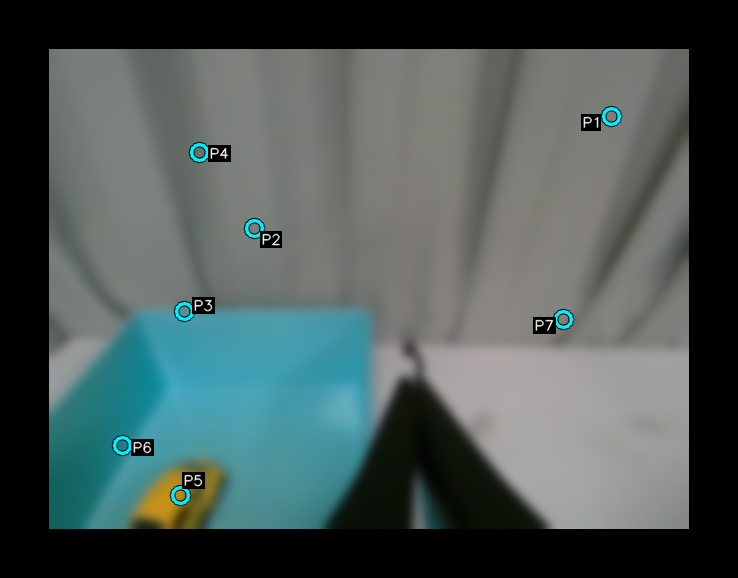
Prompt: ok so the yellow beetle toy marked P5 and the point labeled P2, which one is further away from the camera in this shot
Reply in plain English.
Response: The point labeled P2, I'd say.

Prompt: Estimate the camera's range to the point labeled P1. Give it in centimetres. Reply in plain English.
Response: Estimated at 33.5 cm.

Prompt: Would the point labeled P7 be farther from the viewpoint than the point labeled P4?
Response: Yes

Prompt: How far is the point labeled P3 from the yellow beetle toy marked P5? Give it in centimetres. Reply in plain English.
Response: It comes to 17.5 cm.

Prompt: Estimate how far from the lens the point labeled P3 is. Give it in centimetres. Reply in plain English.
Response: Close to 40.2 cm.

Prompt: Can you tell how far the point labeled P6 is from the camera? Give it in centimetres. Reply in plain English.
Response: 36.8 cm from the camera.

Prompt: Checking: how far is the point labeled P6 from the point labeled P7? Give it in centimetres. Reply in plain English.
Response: I'd say 49.8 cm.

